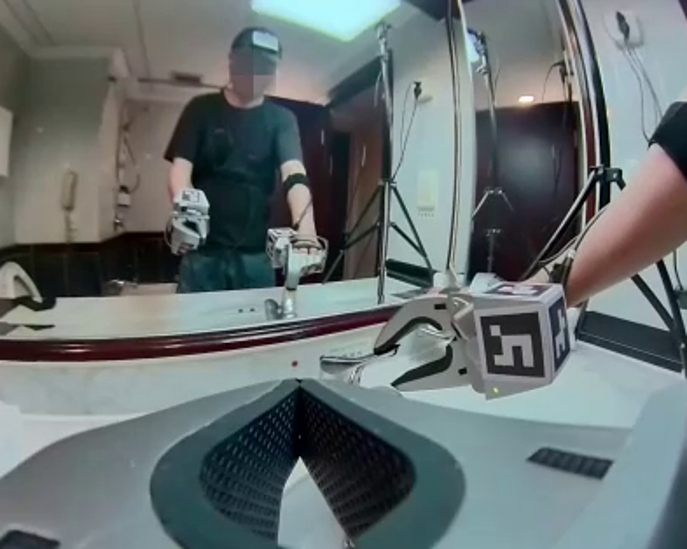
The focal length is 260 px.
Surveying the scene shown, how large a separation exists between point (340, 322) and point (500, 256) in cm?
82.7

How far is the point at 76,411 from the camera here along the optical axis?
0.246 m

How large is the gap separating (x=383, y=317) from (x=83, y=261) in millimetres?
1781

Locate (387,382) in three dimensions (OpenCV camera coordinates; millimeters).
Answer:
(87, 207, 504)

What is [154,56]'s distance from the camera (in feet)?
3.714

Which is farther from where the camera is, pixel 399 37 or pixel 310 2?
pixel 399 37

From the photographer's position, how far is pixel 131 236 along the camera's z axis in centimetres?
169.3

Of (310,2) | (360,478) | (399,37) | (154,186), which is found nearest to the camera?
(360,478)

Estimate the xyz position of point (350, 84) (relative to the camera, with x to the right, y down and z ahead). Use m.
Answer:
(0.106, -1.510, 1.821)

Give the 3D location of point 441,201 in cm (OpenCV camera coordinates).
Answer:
(40.2, -28.6, 103.7)

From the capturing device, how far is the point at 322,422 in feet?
0.305

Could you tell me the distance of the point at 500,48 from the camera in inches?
30.35

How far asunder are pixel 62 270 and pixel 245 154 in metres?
1.418

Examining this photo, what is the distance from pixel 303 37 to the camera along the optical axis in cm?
133.2

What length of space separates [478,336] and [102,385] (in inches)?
18.07

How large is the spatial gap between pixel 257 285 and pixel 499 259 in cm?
97.5

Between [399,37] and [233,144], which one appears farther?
[399,37]

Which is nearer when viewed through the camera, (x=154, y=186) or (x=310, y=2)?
(x=310, y=2)

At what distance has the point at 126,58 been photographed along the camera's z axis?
103.7cm

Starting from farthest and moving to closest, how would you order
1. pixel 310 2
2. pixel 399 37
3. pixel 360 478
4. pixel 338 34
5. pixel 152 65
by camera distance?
pixel 152 65
pixel 399 37
pixel 338 34
pixel 310 2
pixel 360 478

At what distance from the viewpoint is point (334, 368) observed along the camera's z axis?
35.4 centimetres

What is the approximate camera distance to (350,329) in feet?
1.573

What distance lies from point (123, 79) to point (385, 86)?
179.9cm
